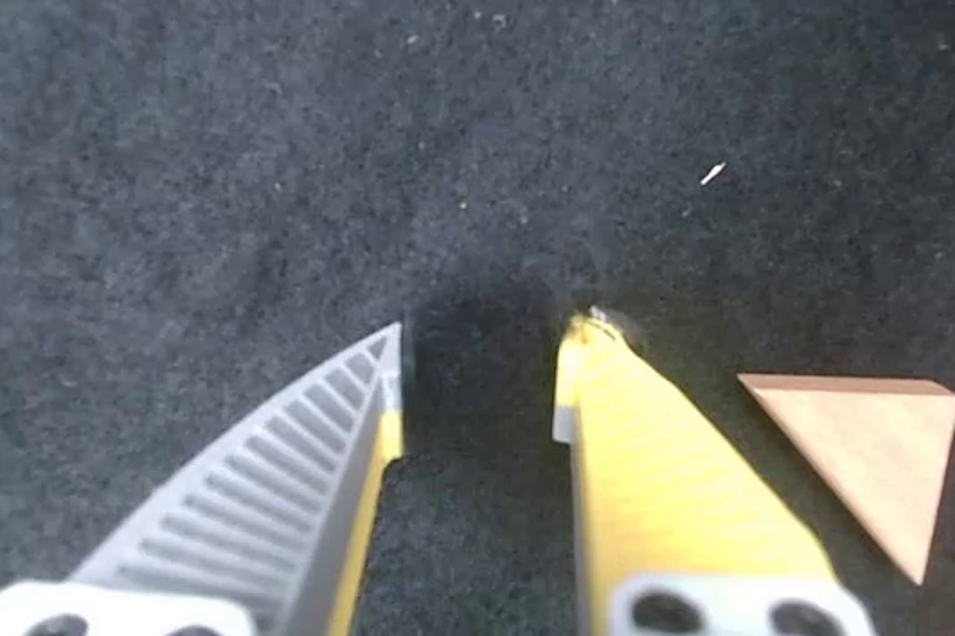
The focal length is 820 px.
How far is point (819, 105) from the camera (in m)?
0.124
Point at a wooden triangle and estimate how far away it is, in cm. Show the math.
Position in the image: (862, 444)
Endpoints: (826, 482), (942, 385)
Size in the image = √((942 − 826)² + (482 − 385)²) = 151 px
Real size ≈ 2.4 cm
Distance = focal length × real size / size in the image = 820 × 2.4 / 151 = 13.0 cm
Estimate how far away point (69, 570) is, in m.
0.134
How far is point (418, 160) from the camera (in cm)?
12.3
